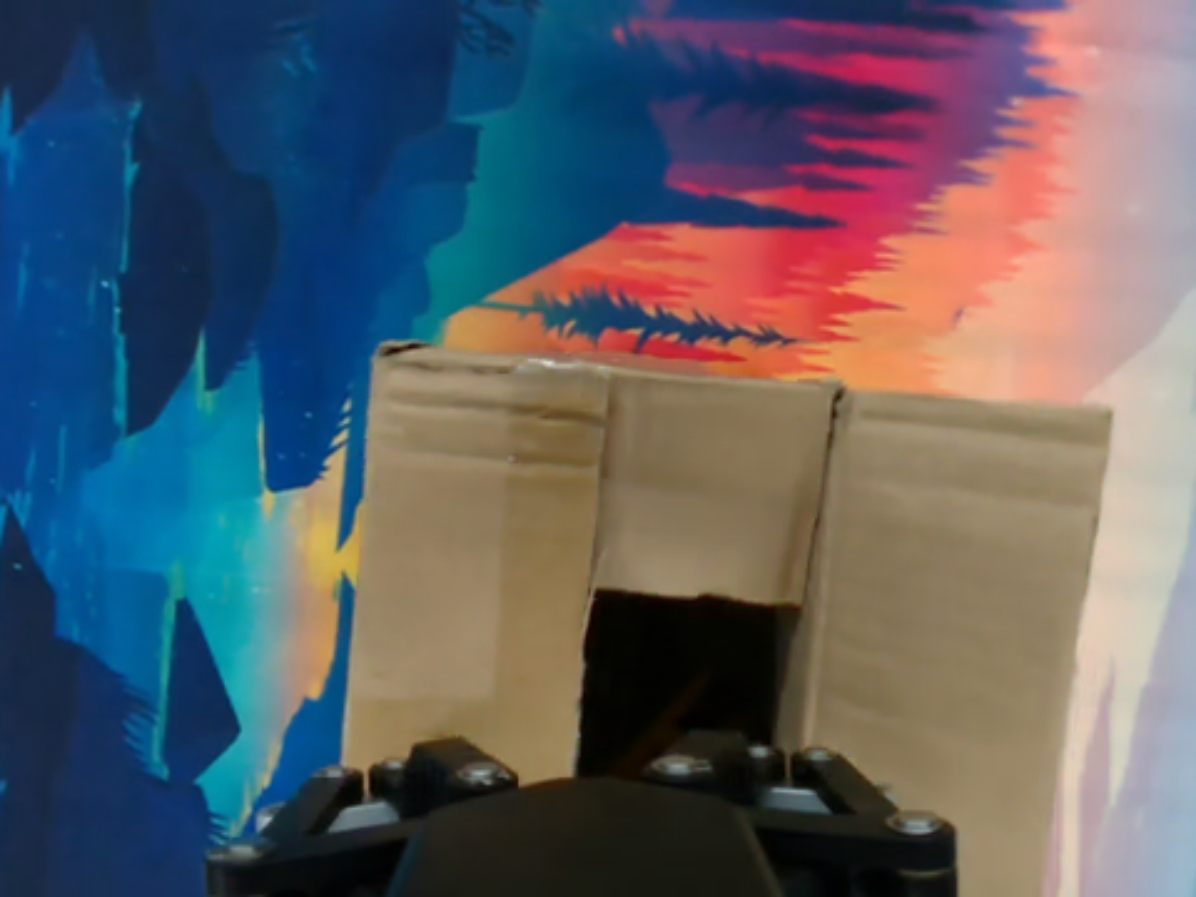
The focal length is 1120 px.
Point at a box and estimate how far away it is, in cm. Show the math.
Position in the image: (873, 519)
Edges: (360, 586), (1071, 656)
Apparent size = sqrt((1071 - 360)^2 + (656 - 586)^2) = 714 px
Physical size ≈ 14.7 cm
Depth = focal length * physical size / apparent size = 1120 * 14.7 / 714 = 23.1 cm
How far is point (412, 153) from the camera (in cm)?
39.1
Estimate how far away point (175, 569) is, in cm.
40.7
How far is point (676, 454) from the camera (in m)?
0.239
